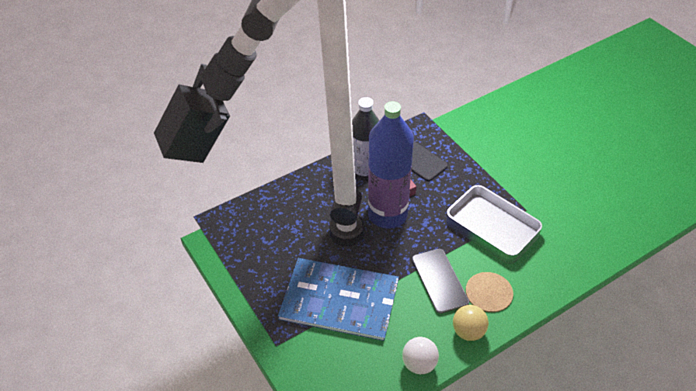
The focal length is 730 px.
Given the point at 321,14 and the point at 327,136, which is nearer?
the point at 321,14

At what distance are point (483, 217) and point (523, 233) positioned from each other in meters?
0.09

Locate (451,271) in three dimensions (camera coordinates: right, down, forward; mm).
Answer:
(212, 155, 1486)

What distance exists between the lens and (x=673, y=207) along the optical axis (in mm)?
1605

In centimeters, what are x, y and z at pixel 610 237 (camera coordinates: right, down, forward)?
(56.1, 8.9, 155.2)

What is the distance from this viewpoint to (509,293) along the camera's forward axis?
4.775 feet

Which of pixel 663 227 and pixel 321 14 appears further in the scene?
pixel 663 227

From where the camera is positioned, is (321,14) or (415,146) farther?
(415,146)

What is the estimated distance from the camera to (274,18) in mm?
1202

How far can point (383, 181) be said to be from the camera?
1.47 metres

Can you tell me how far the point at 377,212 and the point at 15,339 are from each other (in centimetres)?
127.0

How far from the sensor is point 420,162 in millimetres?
1691

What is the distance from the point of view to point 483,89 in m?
2.87

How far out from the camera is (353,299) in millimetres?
1440

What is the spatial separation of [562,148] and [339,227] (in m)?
0.60

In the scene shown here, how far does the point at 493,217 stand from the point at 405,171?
0.856 feet

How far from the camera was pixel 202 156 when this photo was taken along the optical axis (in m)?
1.42

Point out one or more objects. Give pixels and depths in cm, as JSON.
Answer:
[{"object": "ball", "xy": [470, 323], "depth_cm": 134.6}, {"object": "bottle", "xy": [390, 168], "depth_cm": 143.2}, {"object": "book", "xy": [339, 299], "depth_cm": 144.0}]
